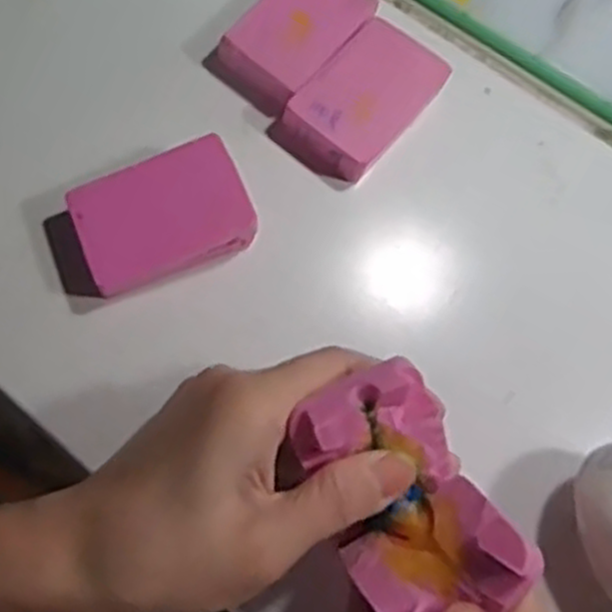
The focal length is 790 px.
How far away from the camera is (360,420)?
0.26 metres

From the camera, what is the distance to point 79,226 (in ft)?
1.00

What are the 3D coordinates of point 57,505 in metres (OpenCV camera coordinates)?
(-0.079, 0.062, 0.254)

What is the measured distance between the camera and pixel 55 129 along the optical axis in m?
0.33

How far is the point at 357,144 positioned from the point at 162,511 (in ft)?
0.57

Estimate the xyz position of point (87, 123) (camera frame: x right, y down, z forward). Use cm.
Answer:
(-9.7, -8.1, 33.5)

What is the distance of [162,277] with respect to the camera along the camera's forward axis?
0.31 metres

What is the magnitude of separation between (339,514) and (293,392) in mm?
37

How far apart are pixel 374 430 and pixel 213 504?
57mm

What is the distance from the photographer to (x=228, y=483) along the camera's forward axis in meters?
0.25

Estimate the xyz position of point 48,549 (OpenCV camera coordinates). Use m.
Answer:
(-0.079, 0.072, 0.247)

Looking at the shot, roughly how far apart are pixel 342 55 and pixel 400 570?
0.21m

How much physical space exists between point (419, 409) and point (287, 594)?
0.279ft

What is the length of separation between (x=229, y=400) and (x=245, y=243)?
3.39 inches

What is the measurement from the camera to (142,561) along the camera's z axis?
0.798 ft

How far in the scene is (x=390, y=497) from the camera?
26.8cm

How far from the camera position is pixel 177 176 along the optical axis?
307 mm

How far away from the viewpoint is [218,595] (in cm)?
25.2
